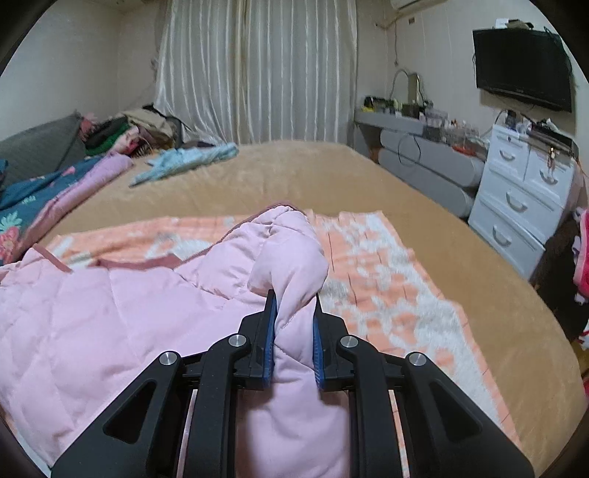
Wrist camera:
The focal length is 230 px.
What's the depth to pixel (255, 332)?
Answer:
~3.3 inches.
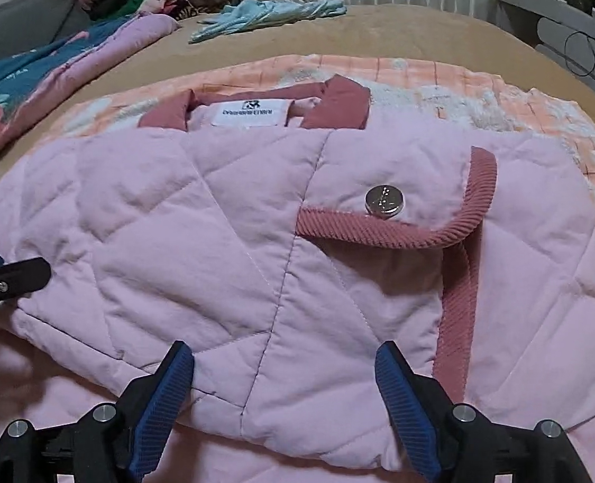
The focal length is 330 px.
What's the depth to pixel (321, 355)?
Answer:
~4.2 inches.
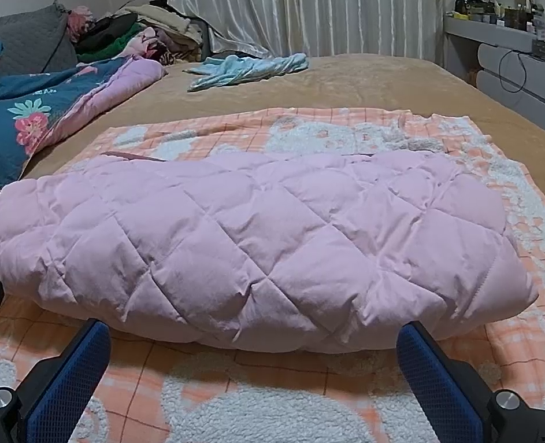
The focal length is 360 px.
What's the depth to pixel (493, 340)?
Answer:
~10.9 inches.
